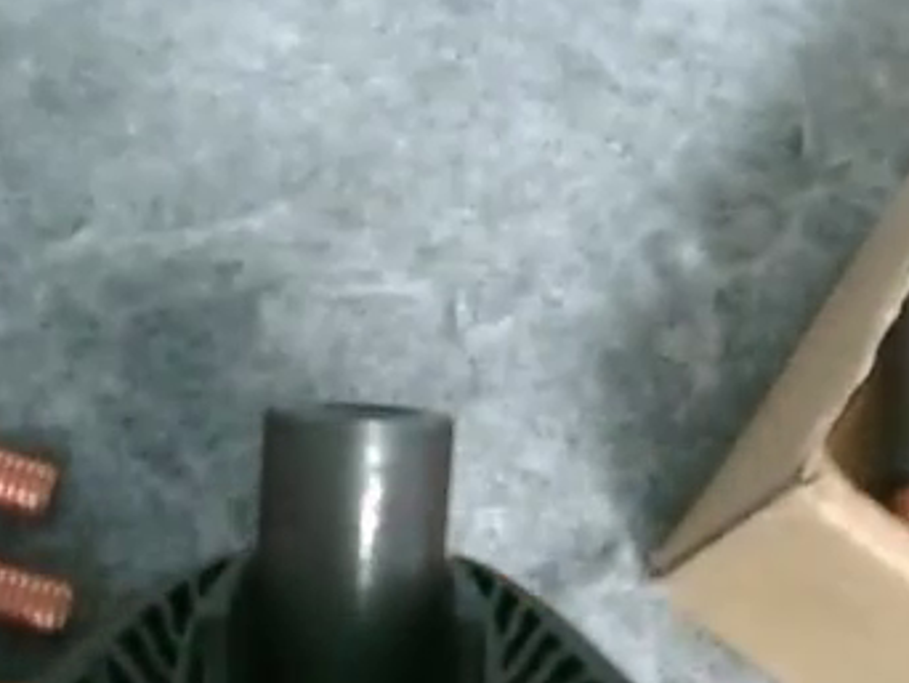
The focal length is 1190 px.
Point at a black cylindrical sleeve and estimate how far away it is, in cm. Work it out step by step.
Position in the image: (357, 522)
Edge pixels: (237, 597), (453, 597)
Span in the image = 453 - 237 = 216 px
True span ≈ 2.2 cm
Distance from the camera = focal length × true span / span in the image = 1190 × 2.2 / 216 = 12.1 cm
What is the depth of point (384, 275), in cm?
18.5
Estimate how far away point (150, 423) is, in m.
0.171
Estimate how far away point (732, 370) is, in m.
0.187
